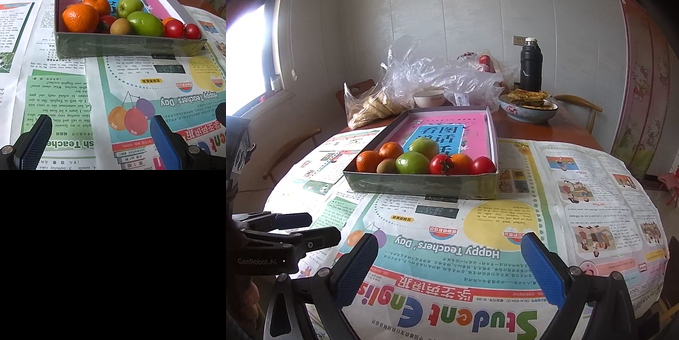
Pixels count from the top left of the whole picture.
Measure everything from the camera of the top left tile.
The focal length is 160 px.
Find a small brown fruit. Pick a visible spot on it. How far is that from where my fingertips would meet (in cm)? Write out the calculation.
Where the fingertips would meet: at (102, 116), depth ≈ 13.1 cm
Small brown fruit: at (120, 26), depth ≈ 17.5 cm
Ahead = object depth - fingertip depth = 17.5 - 13.1 = 4.4 cm
Right of the fingertips ≈ 2.1 cm
Down from the fingertips ≈ -8.9 cm
Total distance = √(ahead² + right² + down²) = √(4.4² + 2.1² + (-8.9)²) = 10.1 cm
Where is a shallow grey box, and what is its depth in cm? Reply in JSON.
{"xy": [126, 48], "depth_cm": 19.3}
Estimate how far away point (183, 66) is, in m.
0.220
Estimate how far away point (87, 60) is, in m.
0.193
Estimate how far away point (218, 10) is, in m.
1.544
